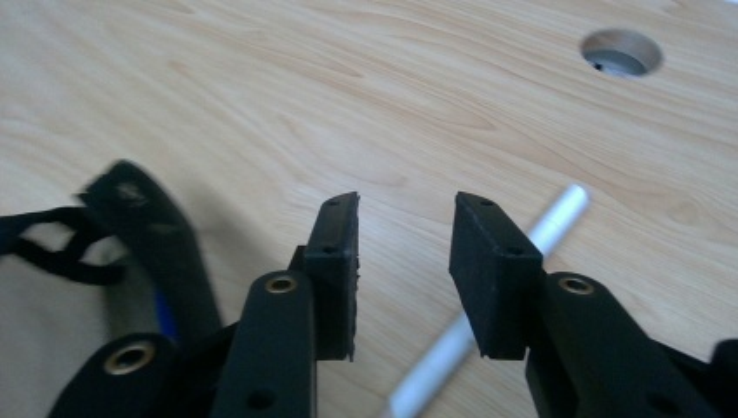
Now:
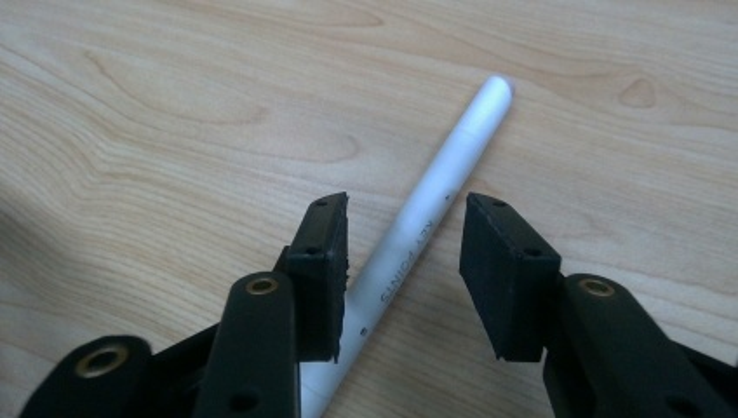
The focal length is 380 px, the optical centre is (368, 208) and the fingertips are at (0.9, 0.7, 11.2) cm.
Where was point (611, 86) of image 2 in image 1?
[665, 204]
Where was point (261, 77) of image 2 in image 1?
[405, 155]
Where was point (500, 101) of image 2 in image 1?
[578, 202]
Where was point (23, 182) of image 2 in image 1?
[238, 200]
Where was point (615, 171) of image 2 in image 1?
[659, 267]
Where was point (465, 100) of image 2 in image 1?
[552, 196]
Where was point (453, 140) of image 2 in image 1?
[540, 224]
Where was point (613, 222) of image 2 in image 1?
[653, 303]
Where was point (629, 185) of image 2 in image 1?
[668, 279]
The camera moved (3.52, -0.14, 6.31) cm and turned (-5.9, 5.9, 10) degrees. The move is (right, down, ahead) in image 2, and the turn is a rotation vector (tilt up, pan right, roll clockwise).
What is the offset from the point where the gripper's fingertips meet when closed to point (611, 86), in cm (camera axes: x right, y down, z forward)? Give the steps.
Match in image 1: (665, 204)
Lens distortion: small
Corrected for the turn = (665, 204) rotated by (5.9, -5.9, -10) degrees = (602, 121)
Disparity in y = 121 − 86 = 35 px
Pixels from centre = 121 − 208 = -87 px
Depth = (focal length × move down − pixels from centre × move ahead) ÷ disparity = (380 × (-0.14) − (-87) × 6.31) ÷ 35 = (-53.2 − (-548.97)) ÷ 35 = 495.77 ÷ 35 = 14.2 cm
Right of the camera = (x − centre x) × depth ÷ focal length = (611 − 368) × 14.2 ÷ 380 = 9.1 cm
Down from the camera = (y − centre y) × depth ÷ focal length = (86 − 208) × 14.2 ÷ 380 = -4.6 cm
Offset = (right, down, depth) − fingertips = (9.1, -4.6, 14.2) − (0.9, 0.7, 11.2) = (8.2, -5.3, 3.0) cm
Would the fingertips close on that exact spot? no
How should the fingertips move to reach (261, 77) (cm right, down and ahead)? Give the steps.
Match in image 1: (405, 155)
Lens distortion: small
Corrected for the turn = (405, 155) rotated by (5.9, -5.9, -10) degrees = (353, 112)
Disparity in x = 353 − 261 = 92 px
Pixels from centre = 353 − 368 = -15 px
Depth = (focal length × move right − pixels from centre × move ahead) ÷ disparity = (380 × 3.52 − (-15) × 6.31) ÷ 92 = (1337.6 − (-94.65)) ÷ 92 = 1432.25 ÷ 92 = 15.6 cm
Right of the camera = (x − centre x) × depth ÷ focal length = (261 − 368) × 15.6 ÷ 380 = -4.4 cm
Down from the camera = (y − centre y) × depth ÷ focal length = (77 − 208) × 15.6 ÷ 380 = -5.4 cm
Offset = (right, down, depth) − fingertips = (-4.4, -5.4, 15.6) − (0.9, 0.7, 11.2) = (-5.3, -6.1, 4.4) cm
Would the fingertips close on that exact spot? no
